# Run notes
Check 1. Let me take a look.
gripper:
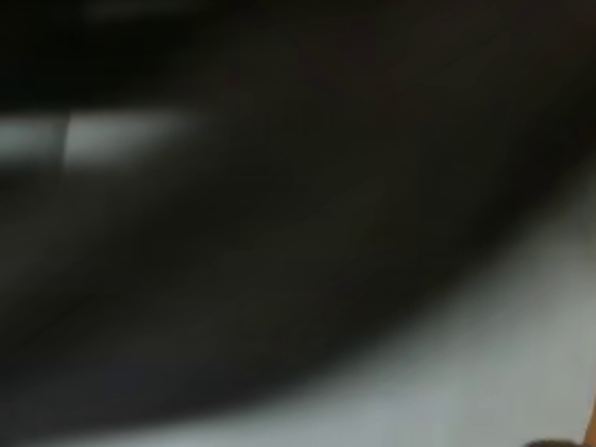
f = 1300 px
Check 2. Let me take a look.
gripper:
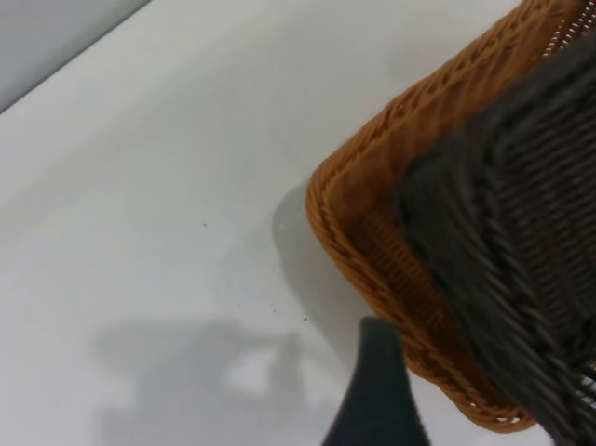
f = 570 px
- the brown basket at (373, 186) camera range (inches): 16.1
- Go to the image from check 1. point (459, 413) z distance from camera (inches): 12.2
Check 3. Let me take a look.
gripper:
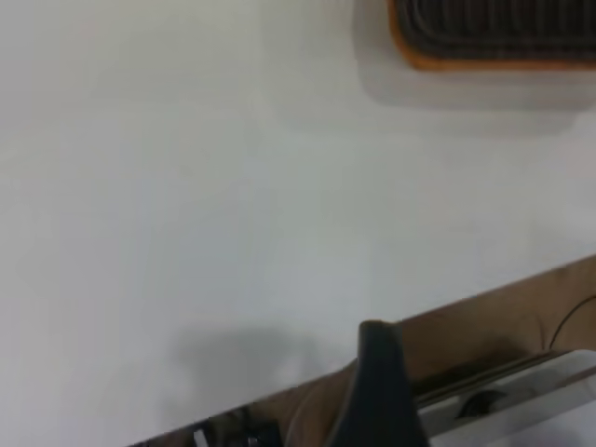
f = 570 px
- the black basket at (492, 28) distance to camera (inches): 20.0
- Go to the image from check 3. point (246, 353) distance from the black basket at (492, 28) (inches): 14.4
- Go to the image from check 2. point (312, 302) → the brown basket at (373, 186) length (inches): 3.8
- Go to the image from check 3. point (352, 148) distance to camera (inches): 22.1
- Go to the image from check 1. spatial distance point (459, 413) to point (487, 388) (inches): 0.4
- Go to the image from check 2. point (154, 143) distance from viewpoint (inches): 16.9
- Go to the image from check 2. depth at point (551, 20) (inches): 16.1
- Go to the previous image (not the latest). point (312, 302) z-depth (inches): 16.6
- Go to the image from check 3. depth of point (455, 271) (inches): 21.8
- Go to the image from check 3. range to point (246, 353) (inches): 20.7
